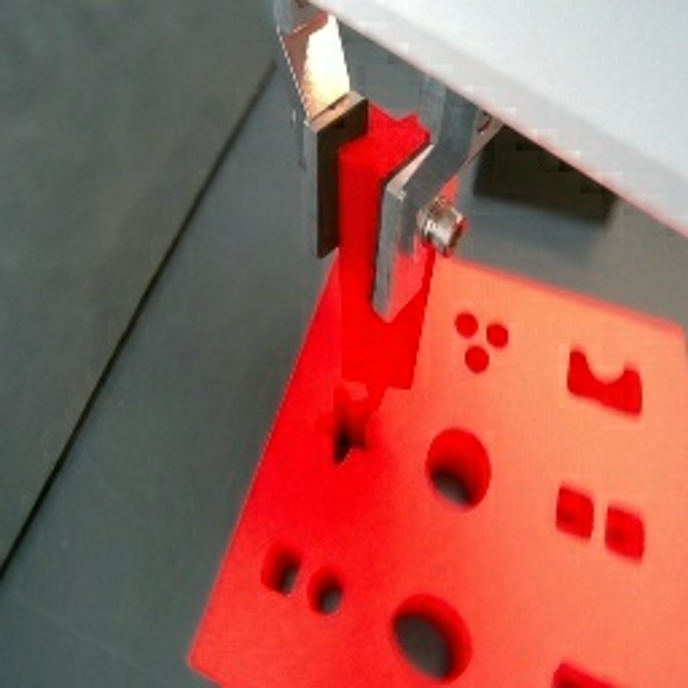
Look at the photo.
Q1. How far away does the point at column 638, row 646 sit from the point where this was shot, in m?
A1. 0.195

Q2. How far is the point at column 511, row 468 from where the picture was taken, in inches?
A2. 9.2

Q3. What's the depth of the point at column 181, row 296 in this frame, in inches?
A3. 14.2

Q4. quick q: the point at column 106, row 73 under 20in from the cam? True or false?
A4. true

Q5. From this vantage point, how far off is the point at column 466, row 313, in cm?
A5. 27.7

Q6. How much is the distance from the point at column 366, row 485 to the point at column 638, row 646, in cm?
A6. 13.9

